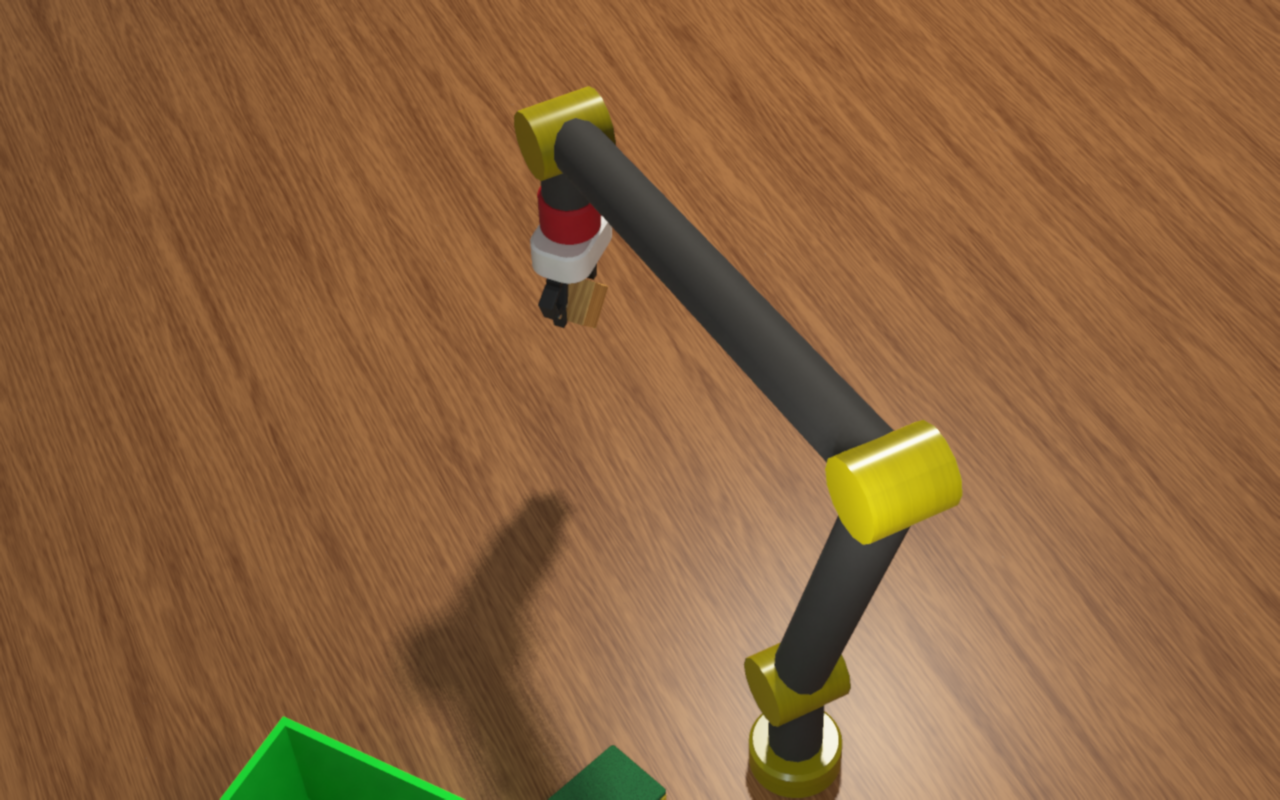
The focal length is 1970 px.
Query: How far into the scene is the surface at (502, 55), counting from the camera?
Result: about 2.49 m
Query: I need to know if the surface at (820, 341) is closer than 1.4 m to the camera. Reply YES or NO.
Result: NO
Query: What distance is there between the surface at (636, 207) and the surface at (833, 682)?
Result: about 0.43 m
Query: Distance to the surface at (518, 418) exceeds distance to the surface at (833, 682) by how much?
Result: about 0.42 m
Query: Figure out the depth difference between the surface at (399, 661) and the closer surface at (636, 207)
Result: about 0.29 m
